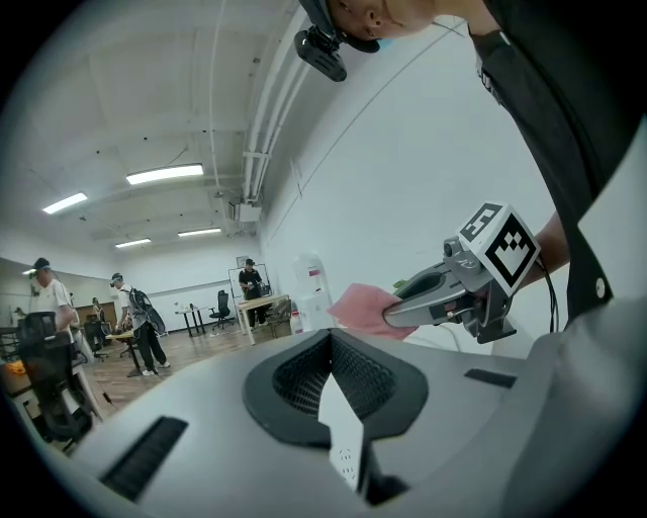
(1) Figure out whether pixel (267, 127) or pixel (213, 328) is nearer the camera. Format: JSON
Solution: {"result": "pixel (267, 127)"}
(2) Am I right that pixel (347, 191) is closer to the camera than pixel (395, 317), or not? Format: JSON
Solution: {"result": false}
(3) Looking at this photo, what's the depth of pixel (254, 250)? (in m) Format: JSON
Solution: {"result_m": 5.35}
